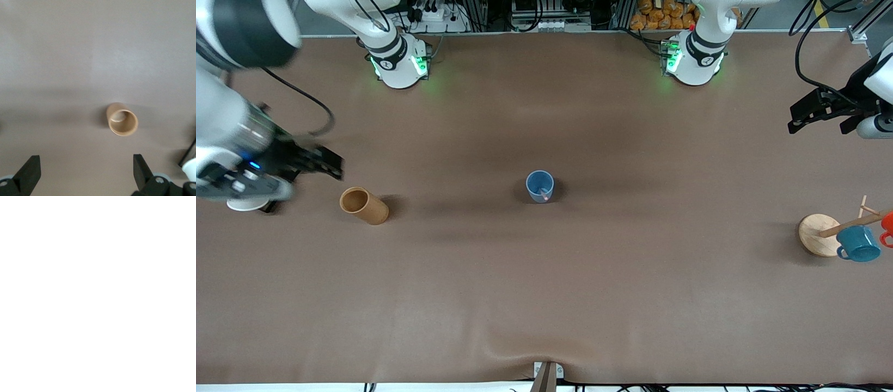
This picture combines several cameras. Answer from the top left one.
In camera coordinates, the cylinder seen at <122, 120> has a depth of 539 mm.
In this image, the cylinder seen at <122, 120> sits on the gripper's right.
